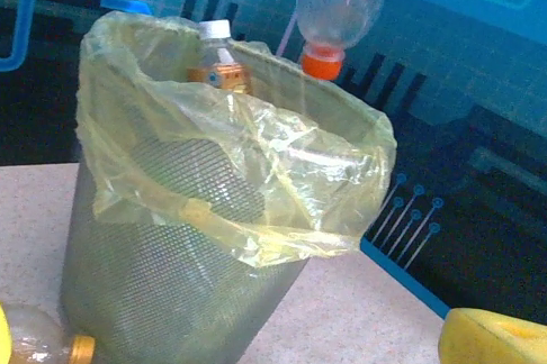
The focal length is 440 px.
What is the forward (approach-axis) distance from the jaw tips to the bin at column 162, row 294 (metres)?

Around 0.189 m.

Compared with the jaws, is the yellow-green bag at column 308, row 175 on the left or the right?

Right.

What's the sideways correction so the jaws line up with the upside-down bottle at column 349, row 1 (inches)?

3.2 in right.

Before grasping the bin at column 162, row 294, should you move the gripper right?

Nope.

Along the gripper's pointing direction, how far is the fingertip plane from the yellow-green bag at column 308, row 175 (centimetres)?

Around 16.4 cm.

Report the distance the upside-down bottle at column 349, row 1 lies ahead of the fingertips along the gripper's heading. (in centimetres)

Around 24.2 cm.

